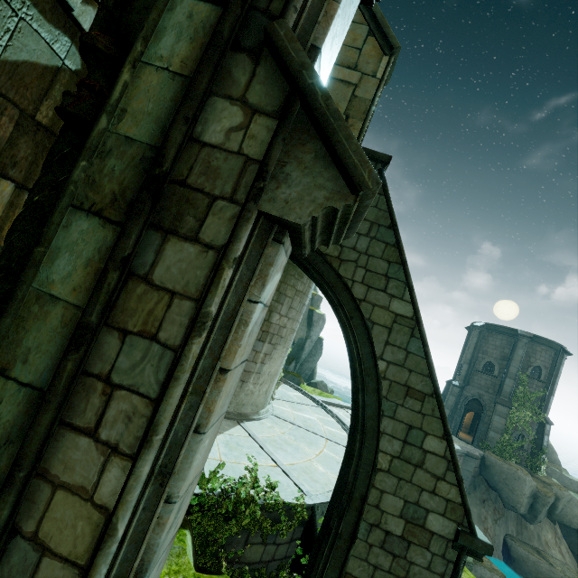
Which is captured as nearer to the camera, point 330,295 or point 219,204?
point 219,204

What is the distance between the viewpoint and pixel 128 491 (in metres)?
1.46

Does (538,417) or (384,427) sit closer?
(384,427)

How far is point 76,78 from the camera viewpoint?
14.2ft

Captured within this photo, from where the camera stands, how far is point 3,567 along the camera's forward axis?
149cm

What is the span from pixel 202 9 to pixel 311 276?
4.44 m

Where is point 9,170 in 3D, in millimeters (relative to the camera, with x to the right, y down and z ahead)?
(-3818, -1622, 3947)

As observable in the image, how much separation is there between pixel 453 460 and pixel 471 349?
2408cm

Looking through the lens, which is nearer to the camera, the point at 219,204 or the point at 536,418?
the point at 219,204

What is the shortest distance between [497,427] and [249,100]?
27861 millimetres

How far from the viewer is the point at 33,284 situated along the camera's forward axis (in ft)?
5.24

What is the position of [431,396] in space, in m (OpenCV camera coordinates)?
(2.54, 1.93, 5.17)

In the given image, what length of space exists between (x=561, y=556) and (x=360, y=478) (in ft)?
81.5

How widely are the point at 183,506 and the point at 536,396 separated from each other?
28.5m

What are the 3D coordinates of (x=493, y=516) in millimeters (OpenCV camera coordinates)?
(13504, 14994, 19078)

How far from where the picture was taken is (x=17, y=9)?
343 cm

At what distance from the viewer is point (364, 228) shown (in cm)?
560

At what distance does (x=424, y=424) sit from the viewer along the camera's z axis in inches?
201

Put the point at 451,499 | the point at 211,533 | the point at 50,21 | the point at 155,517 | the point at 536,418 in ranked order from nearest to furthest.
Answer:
the point at 155,517, the point at 50,21, the point at 451,499, the point at 211,533, the point at 536,418

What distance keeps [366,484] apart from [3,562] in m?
5.04

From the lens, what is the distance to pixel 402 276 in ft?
17.9

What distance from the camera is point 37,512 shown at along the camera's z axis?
150cm

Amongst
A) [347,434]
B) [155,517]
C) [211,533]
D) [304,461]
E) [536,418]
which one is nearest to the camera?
[155,517]
